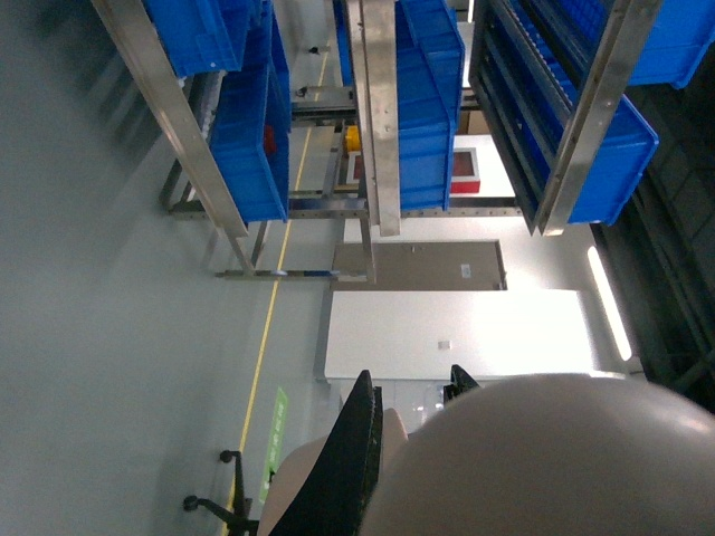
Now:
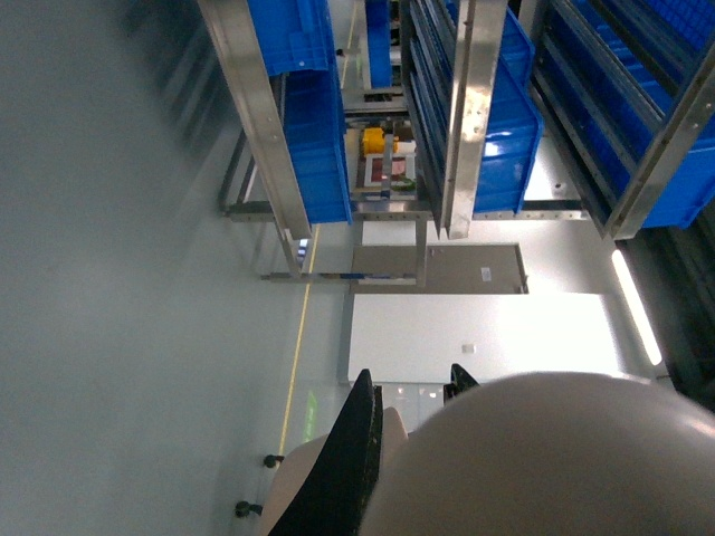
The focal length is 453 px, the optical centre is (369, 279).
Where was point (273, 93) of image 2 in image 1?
[184, 94]
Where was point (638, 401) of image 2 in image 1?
on the gripper
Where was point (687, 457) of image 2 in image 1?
on the gripper
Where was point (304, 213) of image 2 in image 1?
[236, 212]
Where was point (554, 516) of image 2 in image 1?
on the gripper
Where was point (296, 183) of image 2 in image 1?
[223, 182]
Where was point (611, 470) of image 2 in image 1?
on the gripper
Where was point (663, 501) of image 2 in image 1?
on the gripper
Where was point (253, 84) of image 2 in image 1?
[159, 84]
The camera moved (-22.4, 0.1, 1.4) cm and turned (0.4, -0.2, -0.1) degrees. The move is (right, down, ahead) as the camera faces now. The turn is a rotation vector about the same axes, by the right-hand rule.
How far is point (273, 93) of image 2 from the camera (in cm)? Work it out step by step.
Match in image 1: (184, 94)
Lens distortion: small
Corrected for the turn = (184, 94) rotated by (-0.4, 0.2, 0.1) degrees = (187, 98)
Parallax in x = 187 - 273 = -86 px
Pixels from centre = 187 - 369 = -182 px
Depth = (focal length * move right - pixels from centre * move ahead) / parallax = (453 * (-22.4) - (-182) * 1.4) / (-86) = (-10147.2 - (-254.8)) / (-86) = -9892.4 / (-86) = 115.0 cm
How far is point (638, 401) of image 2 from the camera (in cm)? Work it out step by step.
Match in image 1: it moves with the camera, so can't triangulate
Estimated depth: about 7.0 cm
